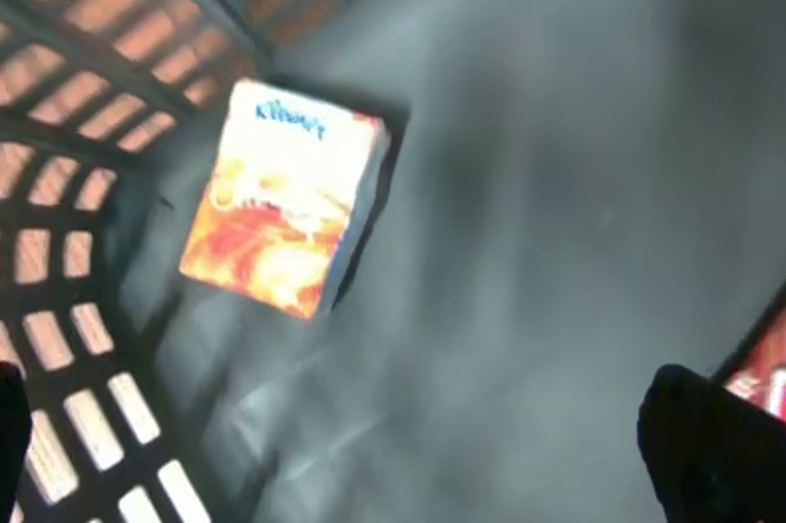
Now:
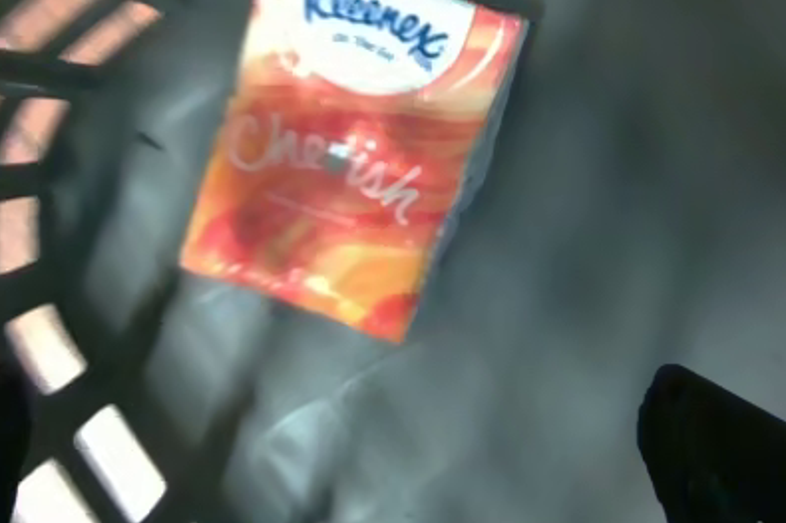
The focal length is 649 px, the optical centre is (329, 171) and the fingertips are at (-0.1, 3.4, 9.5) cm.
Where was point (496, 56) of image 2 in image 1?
[366, 140]
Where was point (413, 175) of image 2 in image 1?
[319, 211]
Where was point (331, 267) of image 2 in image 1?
[269, 268]
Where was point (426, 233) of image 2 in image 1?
[328, 247]
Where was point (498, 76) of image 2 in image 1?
[369, 151]
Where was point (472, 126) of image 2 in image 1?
[354, 181]
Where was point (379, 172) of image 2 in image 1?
[299, 209]
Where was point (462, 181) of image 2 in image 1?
[349, 214]
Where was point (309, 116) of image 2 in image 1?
[258, 176]
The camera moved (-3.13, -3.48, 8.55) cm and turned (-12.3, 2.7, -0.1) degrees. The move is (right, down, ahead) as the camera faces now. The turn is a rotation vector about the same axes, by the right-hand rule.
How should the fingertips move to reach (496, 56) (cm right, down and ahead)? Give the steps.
Match in image 1: (366, 140)
Lens distortion: small
Without the rotation = (366, 140) rotated by (12.3, -2.7, 0.1) degrees = (336, -3)
Parallax in x = 336 − 496 = -160 px
Pixels from centre = 336 − 329 = 7 px
Depth = (focal length × move right − pixels from centre × move ahead) ÷ parallax = (649 × (-3.13) − 7 × 8.55) ÷ (-160) = (-2031.37 − 59.85) ÷ (-160) = -2091.22 ÷ (-160) = 13.1 cm
Right of the camera = (x − centre x) × depth ÷ focal length = (496 − 329) × 13.1 ÷ 649 = 3.4 cm
Down from the camera = (y − centre y) × depth ÷ focal length = (56 − 171) × 13.1 ÷ 649 = -2.3 cm
Offset = (right, down, depth) − fingertips = (3.4, -2.3, 13.1) − (-0.1, 3.4, 9.5) = (3.5, -5.7, 3.6) cm
Would closing now pinch that exact spot? no
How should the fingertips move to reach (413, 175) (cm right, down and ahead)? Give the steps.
Match in image 1: (319, 211)
Lens distortion: small
Without the rotation = (319, 211) rotated by (12.3, -2.7, 0.1) degrees = (288, 71)
Parallax in x = 288 − 413 = -125 px
Pixels from centre = 288 − 329 = -41 px
Depth = (focal length × move right − pixels from centre × move ahead) ÷ parallax = (649 × (-3.13) − (-41) × 8.55) ÷ (-125) = (-2031.37 − (-350.55)) ÷ (-125) = -1680.82 ÷ (-125) = 13.4 cm
Right of the camera = (x − centre x) × depth ÷ focal length = (413 − 329) × 13.4 ÷ 649 = 1.7 cm
Down from the camera = (y − centre y) × depth ÷ focal length = (175 − 171) × 13.4 ÷ 649 = 0.1 cm
Offset = (right, down, depth) − fingertips = (1.7, 0.1, 13.4) − (-0.1, 3.4, 9.5) = (1.8, -3.3, 3.9) cm
Would closing now pinch that exact spot? no
